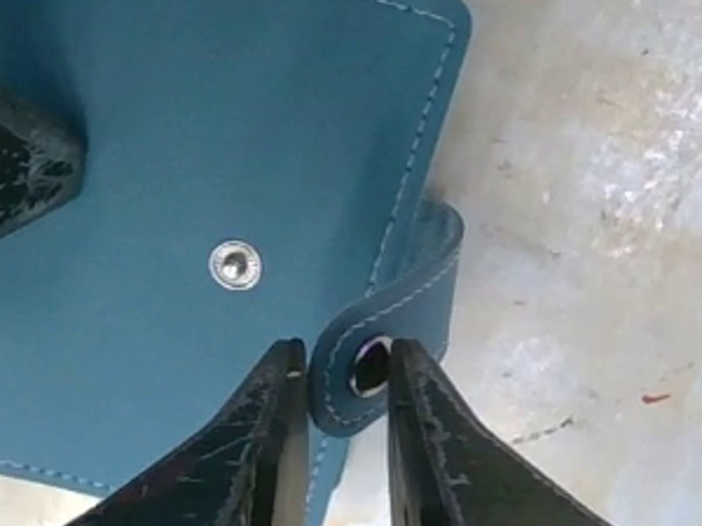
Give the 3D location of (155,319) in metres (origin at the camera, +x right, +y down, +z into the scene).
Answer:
(-0.034, 0.010, 0.176)

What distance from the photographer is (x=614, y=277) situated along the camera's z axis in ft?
0.599

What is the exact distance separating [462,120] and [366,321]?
1.79 inches

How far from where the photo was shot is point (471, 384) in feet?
0.634

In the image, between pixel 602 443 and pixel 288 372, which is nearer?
pixel 288 372

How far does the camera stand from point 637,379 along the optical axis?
190 millimetres

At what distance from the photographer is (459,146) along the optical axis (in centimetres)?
17.6

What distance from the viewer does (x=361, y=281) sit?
170 millimetres

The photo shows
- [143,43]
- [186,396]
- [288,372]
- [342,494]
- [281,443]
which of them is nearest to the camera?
[281,443]

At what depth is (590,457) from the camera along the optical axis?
7.74 inches

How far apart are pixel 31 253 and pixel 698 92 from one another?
0.117 meters

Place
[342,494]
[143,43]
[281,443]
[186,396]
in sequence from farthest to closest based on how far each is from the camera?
[342,494], [186,396], [143,43], [281,443]

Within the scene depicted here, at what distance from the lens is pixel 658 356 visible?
188 millimetres

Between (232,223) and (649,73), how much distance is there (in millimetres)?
74

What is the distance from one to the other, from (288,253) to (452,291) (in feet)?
0.094

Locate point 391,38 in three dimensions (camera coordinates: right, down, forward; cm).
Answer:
(0.6, -3.4, 15.4)

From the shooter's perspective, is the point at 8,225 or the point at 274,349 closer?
the point at 274,349

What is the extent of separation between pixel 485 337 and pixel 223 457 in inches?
3.87

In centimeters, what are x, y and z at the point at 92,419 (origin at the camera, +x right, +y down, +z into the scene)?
(-4.6, 2.8, 18.3)

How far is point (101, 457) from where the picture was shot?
18.5 cm

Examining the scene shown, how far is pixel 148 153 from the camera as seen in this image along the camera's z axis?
0.165m

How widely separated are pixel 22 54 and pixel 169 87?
23 mm

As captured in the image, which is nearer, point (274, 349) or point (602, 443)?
point (274, 349)
